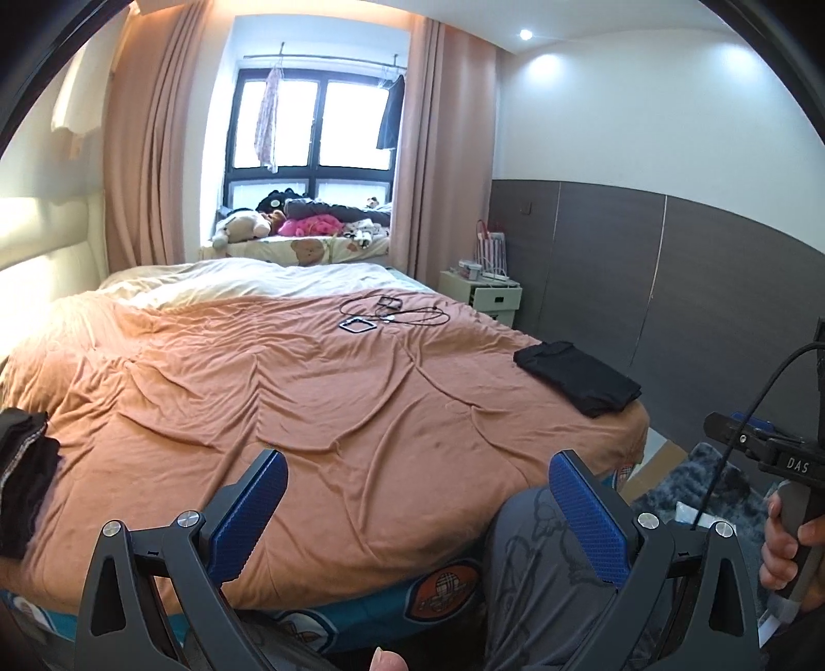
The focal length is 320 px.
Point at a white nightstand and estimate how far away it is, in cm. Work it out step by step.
Location: (496, 299)
Edges: (440, 275), (519, 307)
Size in the image = √((519 − 440)² + (307 − 275)²) = 85 px
Actual size ≈ 52.8 cm
Depth = focal length × actual size / size in the image = 320 × 52.8 / 85 = 198.8 cm
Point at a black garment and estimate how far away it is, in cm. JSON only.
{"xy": [591, 385], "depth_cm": 65.5}
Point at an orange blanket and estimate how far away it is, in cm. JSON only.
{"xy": [405, 432], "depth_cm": 51.4}
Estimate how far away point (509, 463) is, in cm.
45.6
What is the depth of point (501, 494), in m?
0.398
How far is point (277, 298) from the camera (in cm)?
108.2
